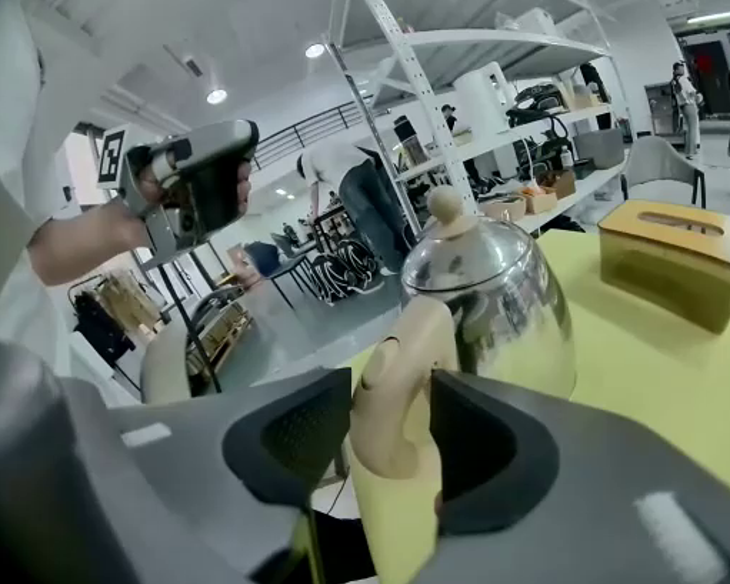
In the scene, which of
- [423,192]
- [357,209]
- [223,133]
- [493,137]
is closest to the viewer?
[223,133]

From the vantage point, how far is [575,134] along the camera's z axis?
0.838 metres

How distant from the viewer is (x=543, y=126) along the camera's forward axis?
0.553 meters

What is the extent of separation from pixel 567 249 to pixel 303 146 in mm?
7403

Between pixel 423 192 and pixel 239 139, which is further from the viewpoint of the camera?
pixel 423 192

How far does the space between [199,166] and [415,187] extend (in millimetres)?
3390

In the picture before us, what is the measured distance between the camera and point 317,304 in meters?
2.219

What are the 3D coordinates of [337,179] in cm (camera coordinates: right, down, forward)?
(-22.1, -84.6, 150.4)

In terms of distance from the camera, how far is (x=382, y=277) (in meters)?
1.969

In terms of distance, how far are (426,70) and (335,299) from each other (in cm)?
178.2

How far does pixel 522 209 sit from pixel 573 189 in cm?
36.6

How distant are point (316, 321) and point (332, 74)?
7345 mm

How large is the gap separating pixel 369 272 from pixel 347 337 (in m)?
0.701

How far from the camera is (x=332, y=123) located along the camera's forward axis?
5569mm

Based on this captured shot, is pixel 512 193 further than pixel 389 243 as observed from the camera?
No

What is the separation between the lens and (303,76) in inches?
176.78

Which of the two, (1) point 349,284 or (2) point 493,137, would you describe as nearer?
(2) point 493,137

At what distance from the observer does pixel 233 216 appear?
0.224 meters

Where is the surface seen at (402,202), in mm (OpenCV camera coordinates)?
(209, -520, 1165)

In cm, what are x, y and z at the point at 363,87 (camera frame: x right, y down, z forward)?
(-22.7, -642.1, 512.8)

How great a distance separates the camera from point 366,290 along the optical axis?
190.7cm

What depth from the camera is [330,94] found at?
5.049m

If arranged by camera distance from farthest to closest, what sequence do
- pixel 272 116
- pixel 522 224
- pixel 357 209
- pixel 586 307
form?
pixel 272 116
pixel 357 209
pixel 522 224
pixel 586 307
